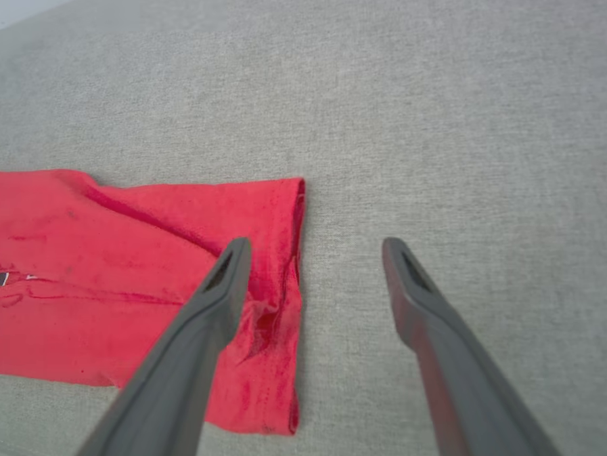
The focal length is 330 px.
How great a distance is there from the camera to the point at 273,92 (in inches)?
9.35

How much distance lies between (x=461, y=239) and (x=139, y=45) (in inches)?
12.98

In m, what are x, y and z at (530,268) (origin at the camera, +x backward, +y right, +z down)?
(-0.161, 0.114, 0.020)

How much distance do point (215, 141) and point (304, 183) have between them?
8.0 centimetres

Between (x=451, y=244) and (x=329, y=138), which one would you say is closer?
(x=451, y=244)

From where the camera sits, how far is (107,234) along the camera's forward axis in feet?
0.719

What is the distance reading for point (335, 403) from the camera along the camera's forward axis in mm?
172

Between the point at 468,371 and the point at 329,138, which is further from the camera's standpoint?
the point at 329,138

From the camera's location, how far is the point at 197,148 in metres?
0.239

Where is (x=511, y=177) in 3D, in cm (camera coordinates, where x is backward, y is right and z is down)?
(-17.6, 11.4, -2.8)

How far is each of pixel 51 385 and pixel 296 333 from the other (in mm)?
186

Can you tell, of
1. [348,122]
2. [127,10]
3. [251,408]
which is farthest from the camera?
[127,10]

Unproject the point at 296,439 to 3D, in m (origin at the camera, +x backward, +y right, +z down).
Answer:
(-0.173, -0.004, 0.112)

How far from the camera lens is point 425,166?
0.190 meters

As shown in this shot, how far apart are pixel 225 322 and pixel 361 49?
219mm

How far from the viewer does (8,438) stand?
23.5cm

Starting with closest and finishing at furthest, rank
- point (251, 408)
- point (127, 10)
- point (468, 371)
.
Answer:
point (468, 371) < point (251, 408) < point (127, 10)

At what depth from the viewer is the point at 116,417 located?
0.057 m

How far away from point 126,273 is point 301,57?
0.633 ft

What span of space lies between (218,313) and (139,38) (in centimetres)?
34.1

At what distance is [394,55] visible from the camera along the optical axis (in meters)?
0.221

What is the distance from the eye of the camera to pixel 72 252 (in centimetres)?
22.8

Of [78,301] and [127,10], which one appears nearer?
[78,301]
